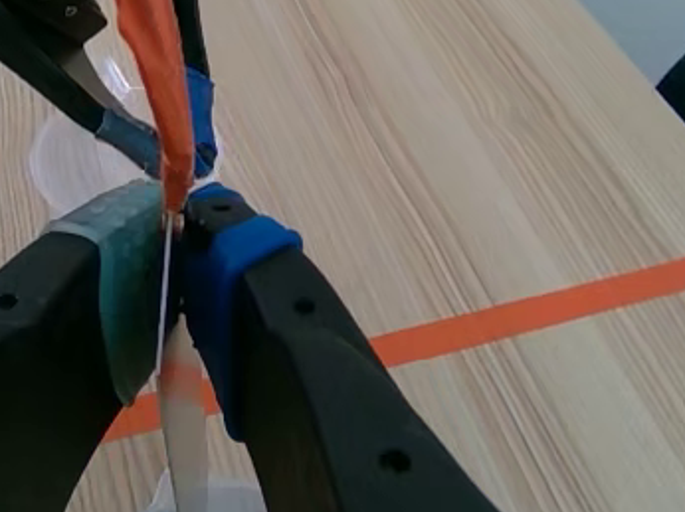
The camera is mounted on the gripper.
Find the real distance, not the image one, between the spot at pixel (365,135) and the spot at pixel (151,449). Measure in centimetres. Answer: 25.0 cm.
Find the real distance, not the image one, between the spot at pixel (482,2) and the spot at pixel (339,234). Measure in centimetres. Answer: 26.1 cm.
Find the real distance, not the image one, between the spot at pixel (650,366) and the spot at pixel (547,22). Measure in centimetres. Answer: 29.2 cm.
